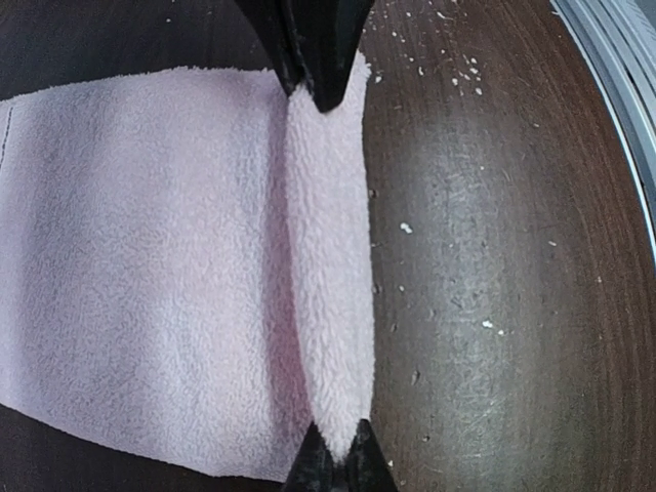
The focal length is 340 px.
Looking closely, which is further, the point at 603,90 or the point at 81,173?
the point at 603,90

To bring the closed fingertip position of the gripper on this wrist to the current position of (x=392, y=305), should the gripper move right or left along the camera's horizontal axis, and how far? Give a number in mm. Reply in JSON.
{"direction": "right", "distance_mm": 19}

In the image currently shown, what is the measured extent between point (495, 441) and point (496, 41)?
212mm

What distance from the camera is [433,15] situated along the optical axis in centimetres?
16.6

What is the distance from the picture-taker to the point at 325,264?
3.85 inches

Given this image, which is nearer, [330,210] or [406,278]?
[330,210]

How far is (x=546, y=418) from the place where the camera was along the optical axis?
0.119 meters

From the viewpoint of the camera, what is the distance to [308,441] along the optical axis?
0.256 feet

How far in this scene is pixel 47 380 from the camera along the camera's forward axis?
0.326ft

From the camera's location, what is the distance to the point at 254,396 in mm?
107

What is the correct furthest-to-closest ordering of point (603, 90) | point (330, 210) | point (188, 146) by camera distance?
1. point (603, 90)
2. point (188, 146)
3. point (330, 210)

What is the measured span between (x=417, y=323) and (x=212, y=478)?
0.098 metres

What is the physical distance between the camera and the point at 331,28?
0.080 m

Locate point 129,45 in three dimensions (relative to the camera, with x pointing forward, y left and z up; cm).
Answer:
(15.1, 12.1, 12.3)

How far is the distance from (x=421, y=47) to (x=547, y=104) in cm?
7.8

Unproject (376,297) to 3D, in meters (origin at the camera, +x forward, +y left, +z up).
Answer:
(0.126, -0.015, -0.015)

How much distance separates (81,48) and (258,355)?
0.713ft

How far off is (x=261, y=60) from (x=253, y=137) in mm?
55

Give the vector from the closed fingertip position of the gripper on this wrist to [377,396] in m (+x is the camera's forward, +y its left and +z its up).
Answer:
(0.026, -0.014, 0.002)

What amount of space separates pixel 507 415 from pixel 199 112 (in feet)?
0.591

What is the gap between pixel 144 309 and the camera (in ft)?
0.363

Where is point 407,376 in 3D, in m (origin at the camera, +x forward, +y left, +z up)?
(0.121, -0.026, -0.044)

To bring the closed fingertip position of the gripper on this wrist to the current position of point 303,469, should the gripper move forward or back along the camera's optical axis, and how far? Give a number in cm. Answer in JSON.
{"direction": "back", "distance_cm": 2.7}

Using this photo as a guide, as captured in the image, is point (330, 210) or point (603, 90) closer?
point (330, 210)

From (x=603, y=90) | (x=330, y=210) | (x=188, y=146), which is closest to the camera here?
(x=330, y=210)

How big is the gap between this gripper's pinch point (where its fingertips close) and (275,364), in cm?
3.2

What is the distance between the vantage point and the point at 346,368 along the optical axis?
9.1 cm
